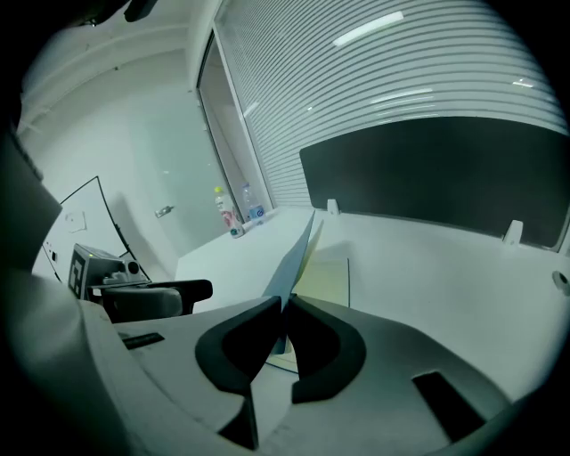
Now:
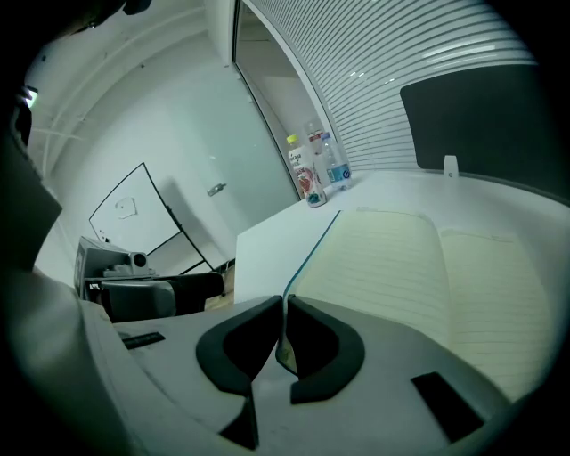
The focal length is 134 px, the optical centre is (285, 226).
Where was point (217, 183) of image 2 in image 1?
[166, 205]
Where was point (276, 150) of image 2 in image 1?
[223, 178]
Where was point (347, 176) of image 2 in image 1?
[261, 214]
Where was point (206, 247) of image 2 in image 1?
[151, 268]
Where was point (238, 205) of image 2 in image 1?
[184, 228]
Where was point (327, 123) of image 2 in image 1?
[258, 167]
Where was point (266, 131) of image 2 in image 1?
[216, 159]
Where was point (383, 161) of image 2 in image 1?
[294, 200]
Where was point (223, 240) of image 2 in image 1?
[168, 262]
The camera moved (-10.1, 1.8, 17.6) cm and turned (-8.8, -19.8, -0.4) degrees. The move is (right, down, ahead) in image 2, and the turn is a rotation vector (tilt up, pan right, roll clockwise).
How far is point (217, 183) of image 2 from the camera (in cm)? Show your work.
Same point in image 1: (166, 205)
Lens distortion: too large to triangulate
Estimated depth ~ 128.5 cm
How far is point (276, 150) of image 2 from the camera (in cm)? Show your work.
Same point in image 1: (223, 178)
Lens distortion: too large to triangulate
Estimated depth ~ 135.6 cm
